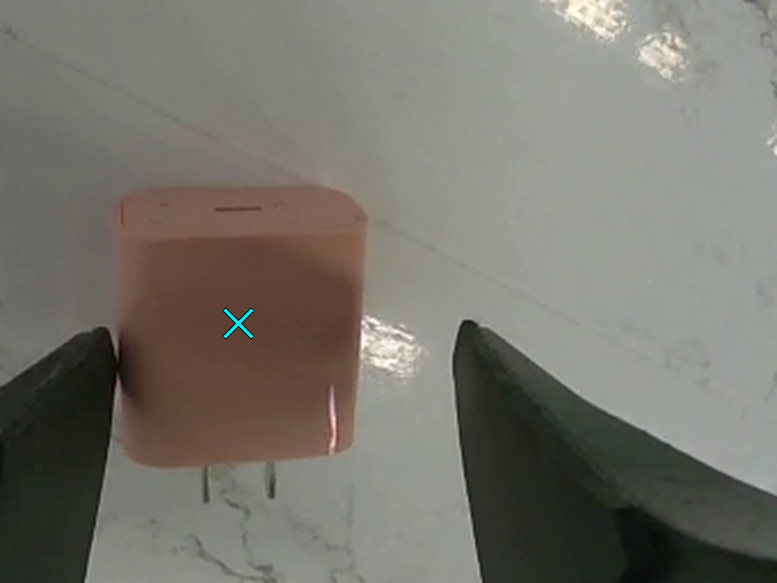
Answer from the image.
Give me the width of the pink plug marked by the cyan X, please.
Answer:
~0.041 meters
